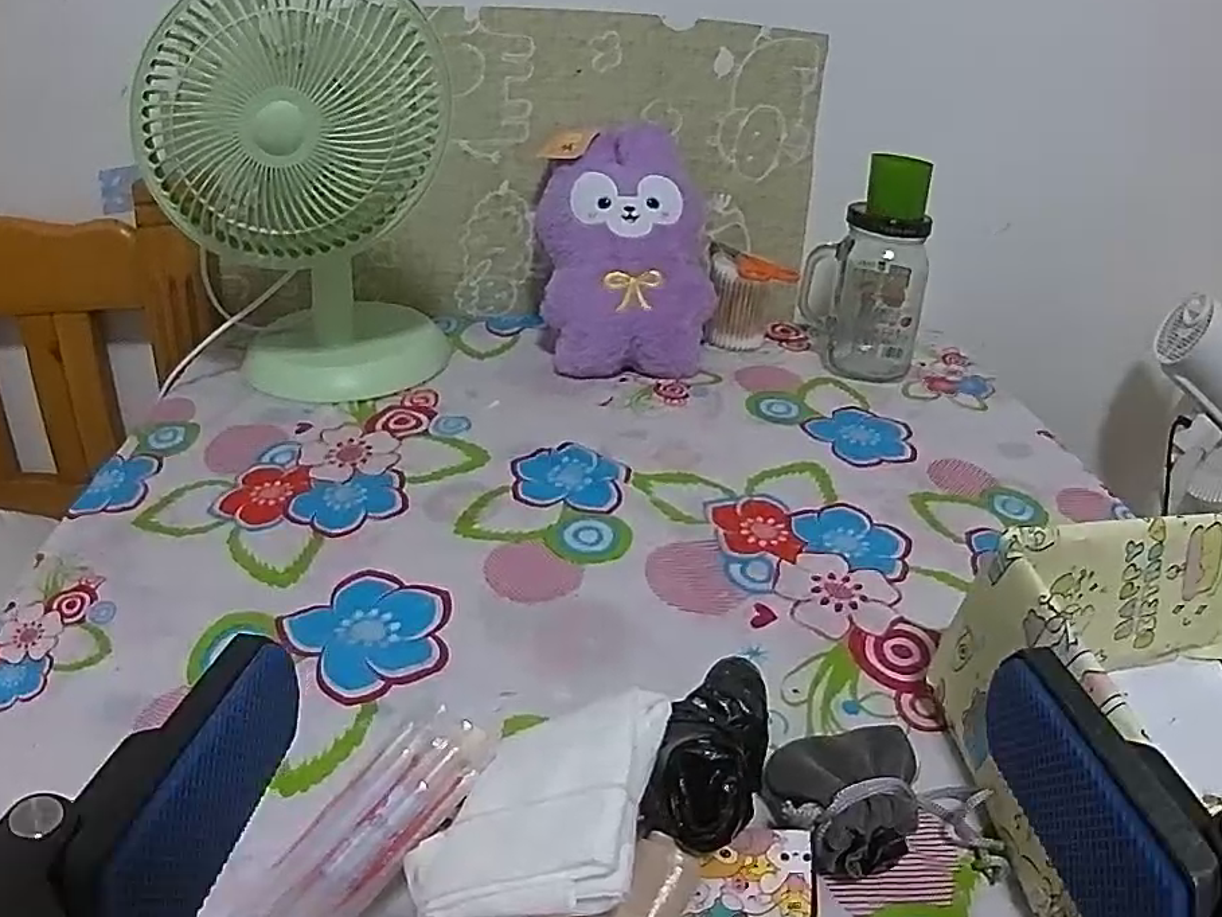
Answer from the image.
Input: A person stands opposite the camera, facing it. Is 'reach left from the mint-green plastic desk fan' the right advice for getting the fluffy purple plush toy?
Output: yes
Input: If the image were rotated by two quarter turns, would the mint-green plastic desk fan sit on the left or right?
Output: right
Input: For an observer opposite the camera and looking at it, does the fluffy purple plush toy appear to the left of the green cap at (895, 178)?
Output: no
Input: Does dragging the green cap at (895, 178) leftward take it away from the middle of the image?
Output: no
